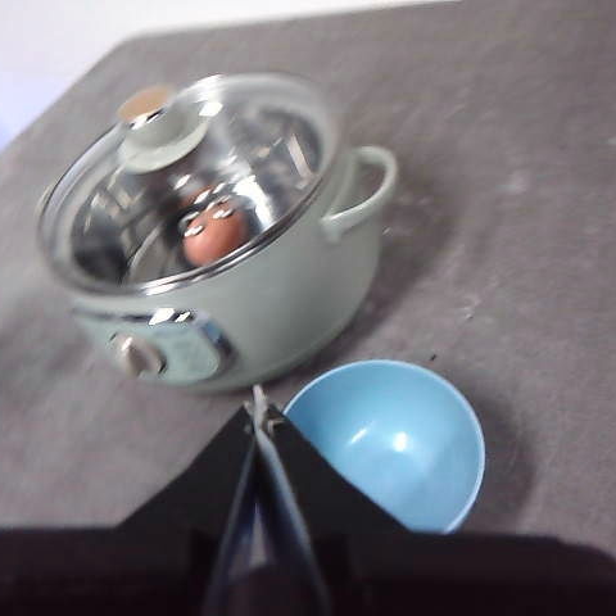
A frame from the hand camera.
### What's the left-right, up-down, front-back correction to get the jaws on the blue bowl at (x=386, y=440) (cm)?
right 8.3, down 14.3, forward 20.0

### Operator question: is the egg at (x=213, y=231) on the right of the gripper?
No.

### What's the depth of the egg at (x=213, y=231) in this frame (cm)?
45.8

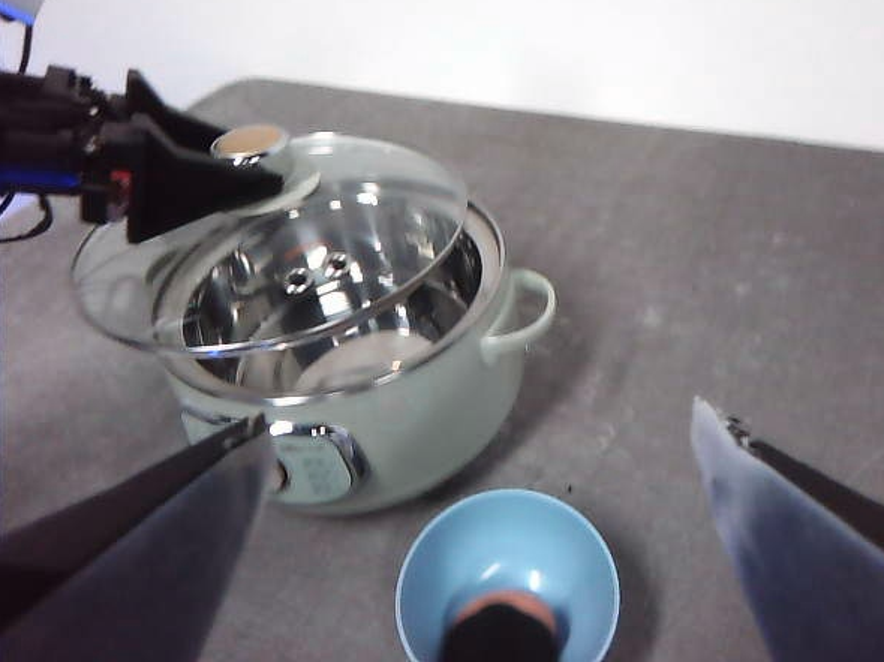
### What's the left-right, up-down, front-back correction to get the jaws on the egg at (x=528, y=601) (cm)?
right 2.4, down 23.4, forward 19.0

### Operator question: is the plate at (x=507, y=574) on the right of the gripper?
Yes.

### What's the depth of the plate at (x=507, y=574) in this frame (cm)?
41.2

